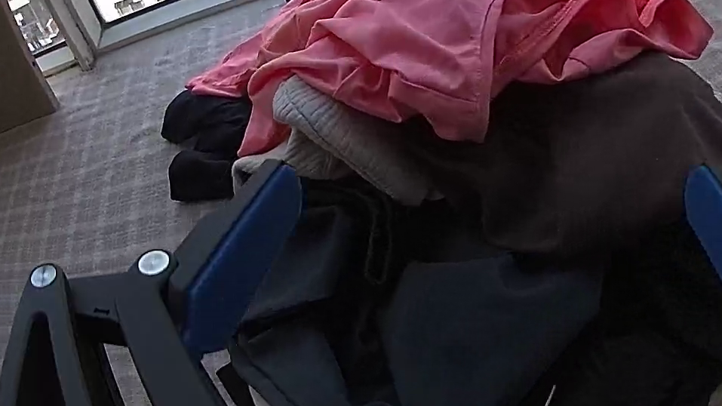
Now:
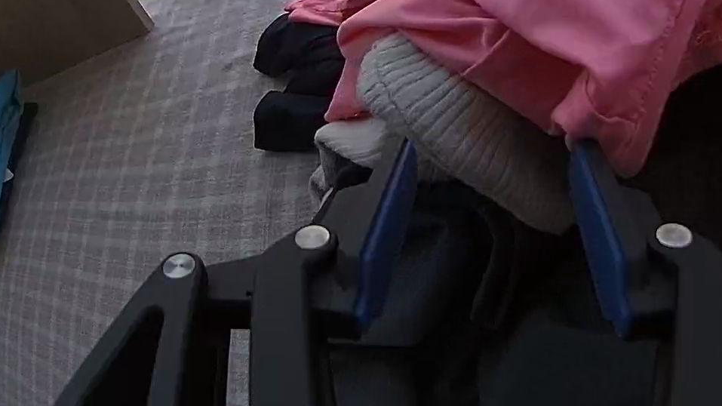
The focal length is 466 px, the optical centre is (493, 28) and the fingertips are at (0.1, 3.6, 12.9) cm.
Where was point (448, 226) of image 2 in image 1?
[340, 210]
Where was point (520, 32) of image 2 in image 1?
[385, 66]
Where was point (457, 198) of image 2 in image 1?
[344, 190]
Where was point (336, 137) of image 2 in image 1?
[251, 163]
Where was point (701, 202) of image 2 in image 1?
[505, 168]
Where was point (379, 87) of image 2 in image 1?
[291, 106]
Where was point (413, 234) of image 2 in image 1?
[316, 222]
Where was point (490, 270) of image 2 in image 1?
[373, 235]
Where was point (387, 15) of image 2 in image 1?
[290, 59]
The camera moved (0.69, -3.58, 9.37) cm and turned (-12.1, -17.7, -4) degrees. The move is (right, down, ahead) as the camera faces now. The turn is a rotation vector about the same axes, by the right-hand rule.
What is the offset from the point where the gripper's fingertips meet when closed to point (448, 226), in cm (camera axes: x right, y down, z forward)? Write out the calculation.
In image 1: (340, 210)
Lens distortion: large, but it mostly cancels out here
With the camera's turn undone = (340, 210) rotated by (12.1, 17.7, 4) degrees = (486, 92)
Disparity in y = 92 - 226 = -134 px
Pixels from centre = 92 - 28 = 64 px
Depth = (focal length × move down - pixels from centre × move ahead) / disparity = (466 × (-3.58) - 64 × 9.37) / (-134) = (-1668.28 - 599.68) / (-134) = -2267.96 / (-134) = 16.9 cm
Right of the camera ≈ -1.7 cm
Down from the camera ≈ 7.7 cm
From the fingertips = (right, down, depth) - fingertips = (-1.7, 7.7, 16.9) - (0.1, 3.6, 12.9) = (-1.8, 4.1, 4.0) cm
Between the fingers? no
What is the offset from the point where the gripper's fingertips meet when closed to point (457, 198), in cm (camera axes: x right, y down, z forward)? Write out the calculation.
In image 1: (344, 190)
Lens distortion: large, but it mostly cancels out here
With the camera's turn undone = (344, 190) rotated by (12.1, 17.7, 4) degrees = (490, 75)
Disparity in y = 75 - 198 = -123 px
Pixels from centre = 75 - 28 = 47 px
Depth = (focal length × move down - pixels from centre × move ahead) / disparity = (466 × (-3.58) - 47 × 9.37) / (-123) = (-1668.28 - 440.39) / (-123) = -2108.67 / (-123) = 17.1 cm
Right of the camera ≈ -1.4 cm
Down from the camera ≈ 6.6 cm
From the fingertips = (right, down, depth) - fingertips = (-1.4, 6.6, 17.1) - (0.1, 3.6, 12.9) = (-1.5, 3.0, 4.2) cm
Between the fingers? no
